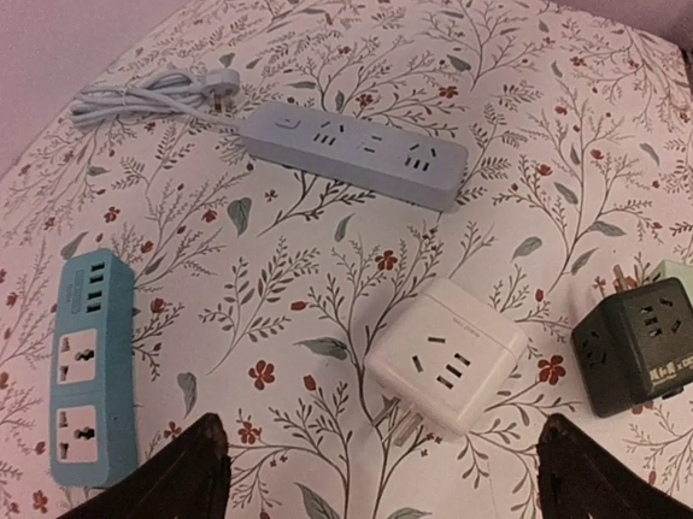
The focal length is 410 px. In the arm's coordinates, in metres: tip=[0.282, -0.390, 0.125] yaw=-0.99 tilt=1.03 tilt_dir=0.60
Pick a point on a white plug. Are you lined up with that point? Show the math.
White plug: at (446, 357)
Where the gripper would land if lowered vertically: (392, 461)
Offset right in the picture ≈ 0.024 m
Offset up in the picture ≈ 0.042 m
Picture right, in the arm's axes = (cos(yaw), sin(yaw)) = (cos(-0.99), sin(-0.99)) = (0.549, -0.836)
Picture up, in the arm's axes = (-sin(yaw), cos(yaw)) = (0.836, 0.549)
Move = offset right * picture right + offset up * picture up = 0.024 * (0.549, -0.836) + 0.042 * (0.836, 0.549) = (0.048, 0.003) m
Target = tip + move = (0.282, -0.390) + (0.048, 0.003) = (0.330, -0.387) m
Length of the move = sqrt(0.048^2 + 0.003^2) = 0.048 m
Lined up (within 0.02 m)? 0.048 >= 0.02, so no
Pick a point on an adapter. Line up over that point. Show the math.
Adapter: at (413, 167)
Where the gripper would land if lowered vertically: (392, 461)
Offset right in the picture ≈ 0.017 m
Offset up in the picture ≈ 0.177 m
Picture right, in the arm's axes = (cos(yaw), sin(yaw)) = (cos(-0.99), sin(-0.99)) = (0.549, -0.836)
Picture up, in the arm's axes = (-sin(yaw), cos(yaw)) = (0.836, 0.549)
Move = offset right * picture right + offset up * picture up = 0.017 * (0.549, -0.836) + 0.177 * (0.836, 0.549) = (0.157, 0.083) m
Target = tip + move = (0.282, -0.390) + (0.157, 0.083) = (0.439, -0.307) m
Length of the move = sqrt(0.157^2 + 0.083^2) = 0.178 m
Lined up already (within 0.02 m)? 0.178 >= 0.02, so no
